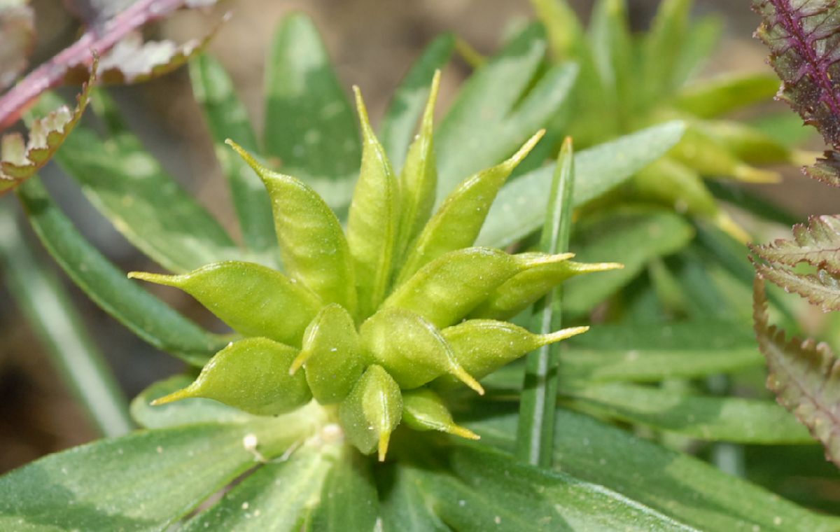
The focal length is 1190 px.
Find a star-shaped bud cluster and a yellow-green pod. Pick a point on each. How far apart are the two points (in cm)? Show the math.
Star-shaped bud cluster: pixel (374, 298), depth ≈ 8.2 cm
Yellow-green pod: pixel (372, 219), depth ≈ 7.9 cm
Difference across the image ≈ 0.5 cm
Depth difference = 8.2 − 7.9 = 0.3 cm
Straight-line distance = √(difference across the image² + depth difference²) = √(0.5² + 0.3²) = 0.6 cm
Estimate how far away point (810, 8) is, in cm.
7.1
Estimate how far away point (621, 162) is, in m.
0.088
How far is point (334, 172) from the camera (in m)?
0.101
